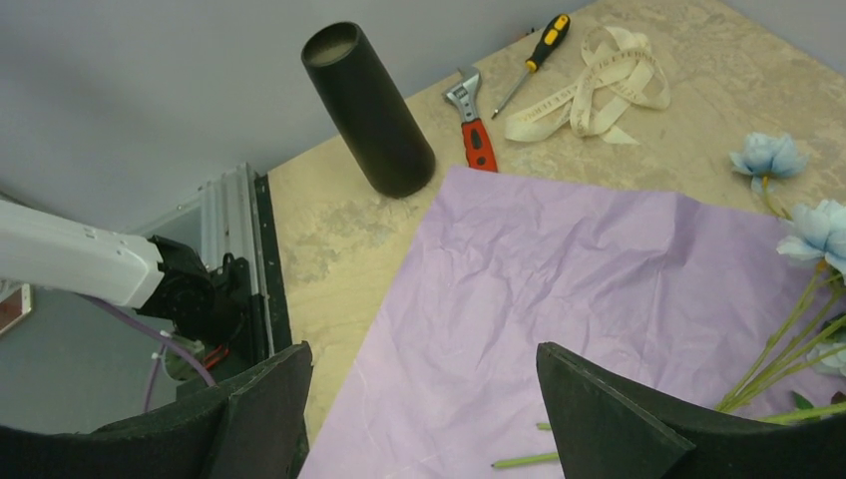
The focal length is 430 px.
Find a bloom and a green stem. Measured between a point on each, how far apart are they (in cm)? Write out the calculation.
Bloom: at (767, 159), depth ≈ 41.8 cm
Green stem: at (533, 459), depth ≈ 38.4 cm
Offset across the image ≈ 36.3 cm
Depth offset = 41.8 − 38.4 = 3.4 cm
Straight-line distance = √(offset across the image² + depth offset²) = √(36.3² + 3.4²) = 36.5 cm
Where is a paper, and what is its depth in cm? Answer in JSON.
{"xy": [644, 278], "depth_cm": 42.8}
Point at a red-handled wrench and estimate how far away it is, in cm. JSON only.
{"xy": [459, 95], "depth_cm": 64.1}
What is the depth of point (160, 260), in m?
0.445
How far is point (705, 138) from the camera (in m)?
0.492
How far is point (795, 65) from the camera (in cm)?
50.1
